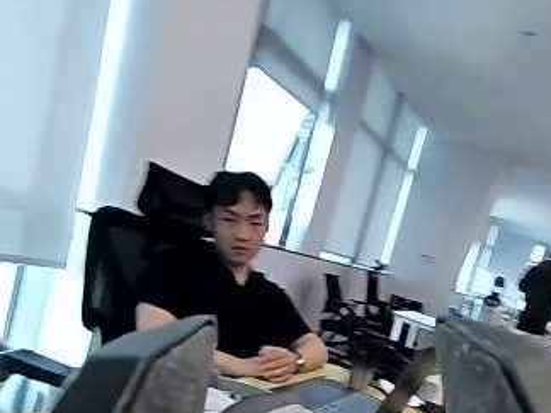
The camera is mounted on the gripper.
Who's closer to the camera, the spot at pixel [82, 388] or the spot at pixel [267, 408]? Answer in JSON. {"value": "spot at pixel [82, 388]"}
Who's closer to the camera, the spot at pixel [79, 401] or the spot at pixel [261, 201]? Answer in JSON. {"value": "spot at pixel [79, 401]"}
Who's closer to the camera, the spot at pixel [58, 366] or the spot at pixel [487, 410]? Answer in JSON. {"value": "spot at pixel [487, 410]"}
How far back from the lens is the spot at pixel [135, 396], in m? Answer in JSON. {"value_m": 0.063}
